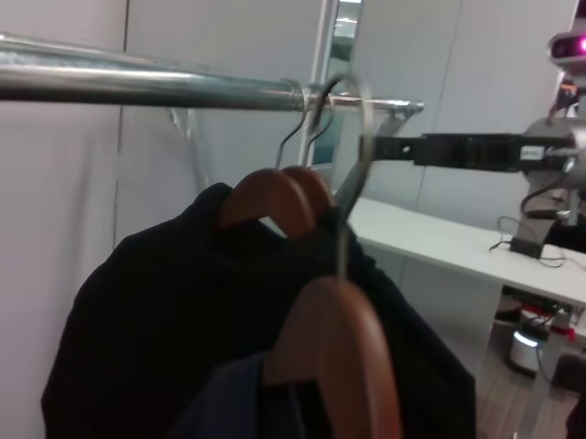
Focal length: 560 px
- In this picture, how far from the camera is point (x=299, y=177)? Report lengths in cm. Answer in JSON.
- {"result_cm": 54.8}
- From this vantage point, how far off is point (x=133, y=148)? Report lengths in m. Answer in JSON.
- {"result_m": 1.204}
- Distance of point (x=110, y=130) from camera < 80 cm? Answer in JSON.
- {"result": false}
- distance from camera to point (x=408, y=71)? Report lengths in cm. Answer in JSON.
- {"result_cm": 210.6}
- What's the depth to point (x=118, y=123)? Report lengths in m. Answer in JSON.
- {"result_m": 1.198}
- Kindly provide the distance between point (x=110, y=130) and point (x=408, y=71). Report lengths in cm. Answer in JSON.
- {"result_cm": 129.1}
